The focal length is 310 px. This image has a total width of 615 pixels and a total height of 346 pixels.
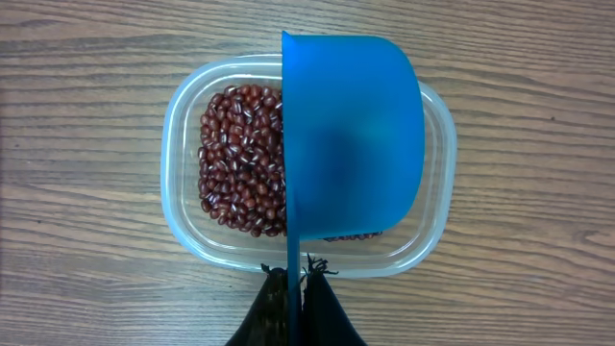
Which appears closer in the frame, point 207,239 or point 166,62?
point 207,239

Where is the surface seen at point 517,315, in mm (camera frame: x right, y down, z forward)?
(185, 125, 269)

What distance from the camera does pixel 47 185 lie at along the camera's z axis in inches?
9.14

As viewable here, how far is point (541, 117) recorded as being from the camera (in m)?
0.246

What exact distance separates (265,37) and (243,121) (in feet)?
0.261

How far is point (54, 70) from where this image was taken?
8.71 inches

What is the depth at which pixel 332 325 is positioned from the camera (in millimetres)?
61

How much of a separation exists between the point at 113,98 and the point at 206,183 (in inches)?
4.12

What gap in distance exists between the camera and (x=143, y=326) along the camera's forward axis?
0.825 ft

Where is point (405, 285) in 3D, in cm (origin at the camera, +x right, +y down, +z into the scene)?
(8.3, 9.5, 25.9)

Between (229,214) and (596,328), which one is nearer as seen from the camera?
(229,214)

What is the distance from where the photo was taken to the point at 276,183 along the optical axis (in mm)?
194

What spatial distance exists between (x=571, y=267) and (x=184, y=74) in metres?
0.354

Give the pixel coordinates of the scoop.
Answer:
(351, 135)

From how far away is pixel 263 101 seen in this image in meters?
0.185

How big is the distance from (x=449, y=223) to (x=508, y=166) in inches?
2.60

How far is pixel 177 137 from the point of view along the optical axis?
0.542 ft
